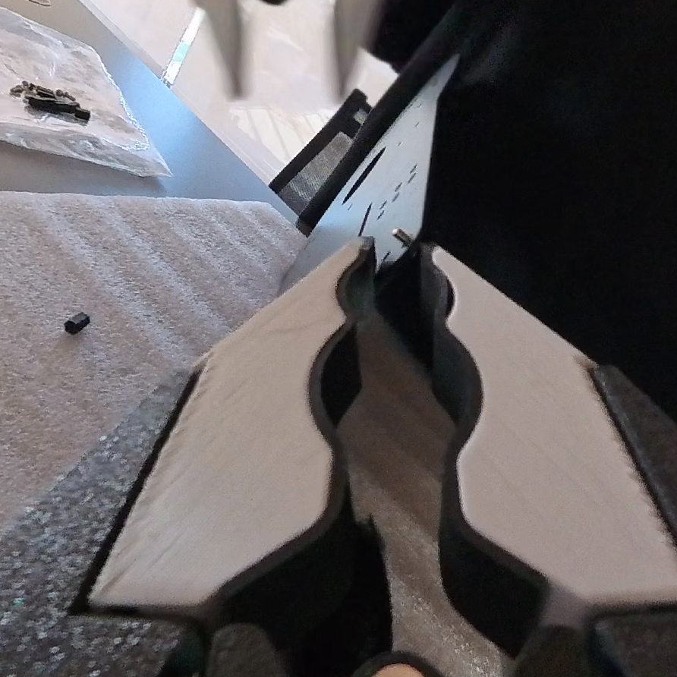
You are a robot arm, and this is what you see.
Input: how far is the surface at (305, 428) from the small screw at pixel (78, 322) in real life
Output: ~18.8cm.
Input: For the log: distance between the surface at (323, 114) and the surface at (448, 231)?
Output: ~207.5cm.
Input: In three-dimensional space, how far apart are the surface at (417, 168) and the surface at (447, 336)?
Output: ~9.4cm.
